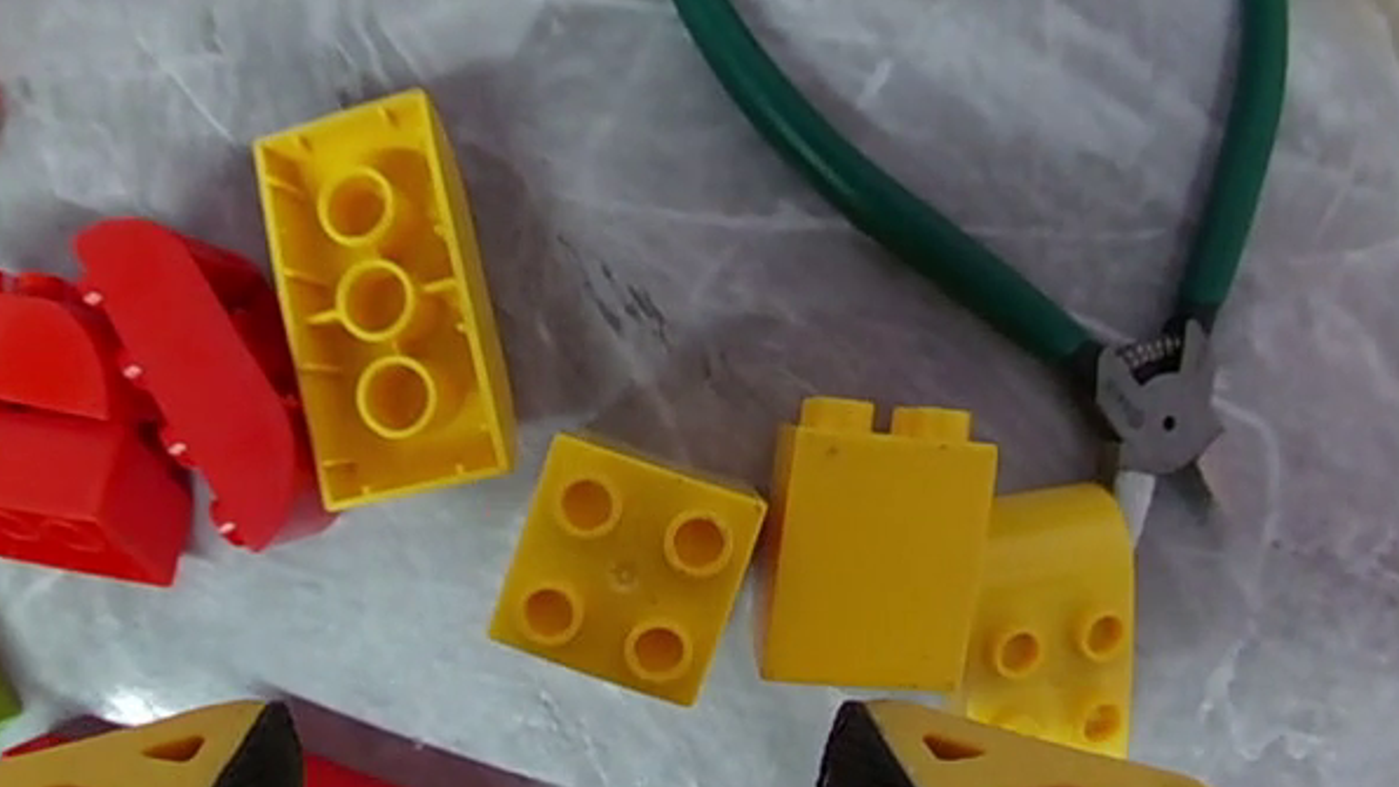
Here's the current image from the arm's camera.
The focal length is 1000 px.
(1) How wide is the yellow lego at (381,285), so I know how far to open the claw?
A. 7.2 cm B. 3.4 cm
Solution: B.
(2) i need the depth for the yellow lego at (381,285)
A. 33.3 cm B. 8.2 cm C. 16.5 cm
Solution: C.
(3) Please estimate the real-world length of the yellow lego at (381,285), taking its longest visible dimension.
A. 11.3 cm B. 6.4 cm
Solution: B.
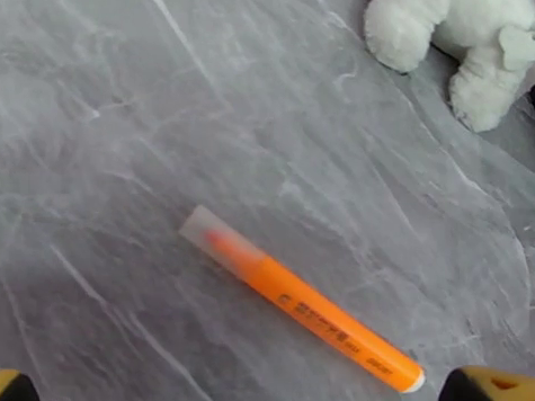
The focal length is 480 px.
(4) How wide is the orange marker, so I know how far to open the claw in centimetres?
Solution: 1.5 cm
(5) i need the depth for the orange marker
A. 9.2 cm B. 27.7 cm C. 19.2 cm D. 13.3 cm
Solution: C.
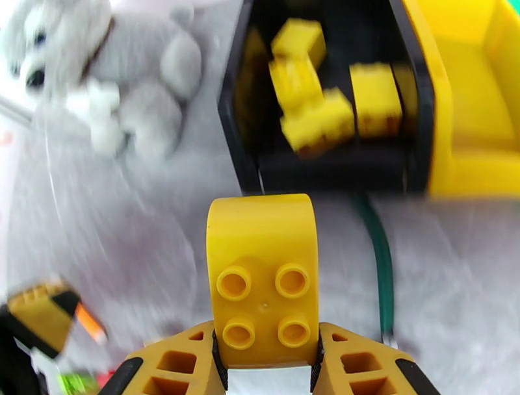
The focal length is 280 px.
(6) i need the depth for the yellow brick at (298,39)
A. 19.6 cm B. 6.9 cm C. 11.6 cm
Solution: A.
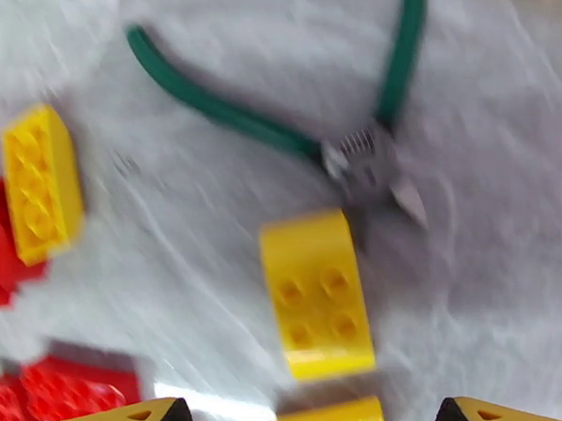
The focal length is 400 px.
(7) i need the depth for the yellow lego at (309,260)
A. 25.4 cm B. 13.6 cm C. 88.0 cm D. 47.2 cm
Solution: B.
